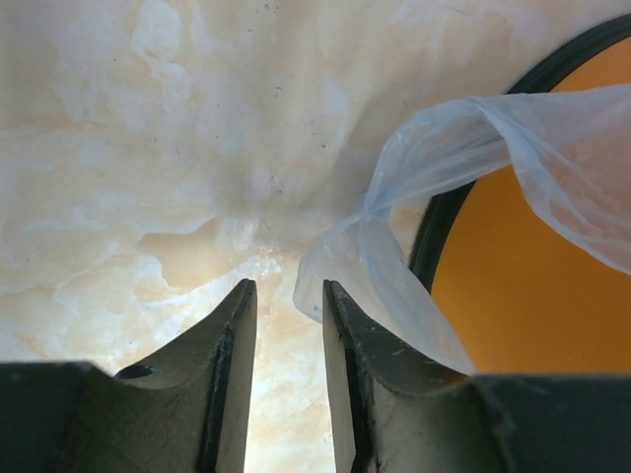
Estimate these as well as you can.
Let me know the depth of the bin at (554, 286).
Answer: Approximately 6.1 in.
How distant is the bin at (554, 286) from the point at (245, 361)?
Answer: Approximately 4.4 in.
what is distance of the point at (335, 211) to the camera
Answer: Approximately 7.1 in.
